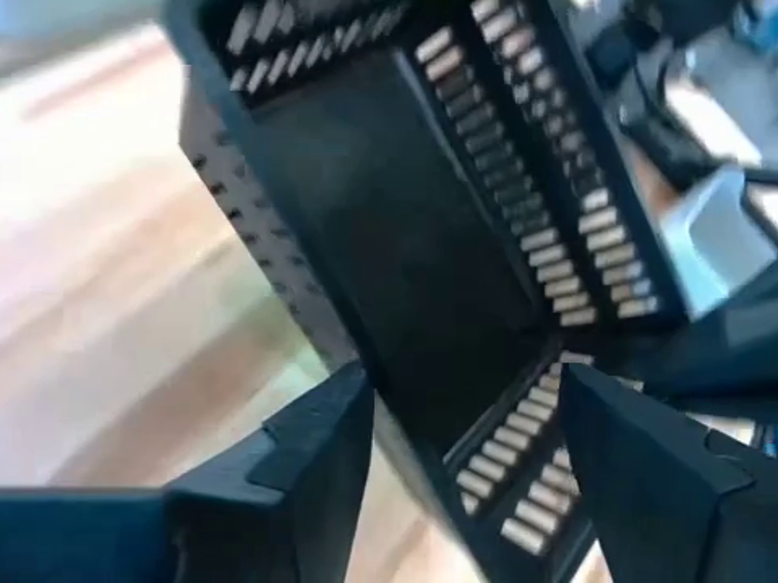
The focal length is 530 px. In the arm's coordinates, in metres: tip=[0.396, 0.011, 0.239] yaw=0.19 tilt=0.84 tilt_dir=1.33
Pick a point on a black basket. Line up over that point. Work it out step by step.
Black basket: pixel (410, 112)
Going straight down, the gripper lands at: (275, 470)
Error right in the image ≈ 0.005 m
Error up in the image ≈ 0.117 m
Image right, in the arm's axes = (cos(yaw), sin(yaw)) = (cos(0.19), sin(0.19)) = (0.982, 0.189)
Image up, in the arm's axes = (-sin(yaw), cos(yaw)) = (-0.189, 0.982)
Move = error right × image right + error up × image up = 0.005 × (0.982, 0.189) + 0.117 × (-0.189, 0.982) = (-0.017, 0.116) m
Goal = tip + move = (0.396, 0.011) + (-0.017, 0.116) = (0.379, 0.127) m
Distance to move = √((-0.017)² + 0.116²) = 0.117 m
Lined up already (within 0.02 m)? 0.117 ≥ 0.02, so no
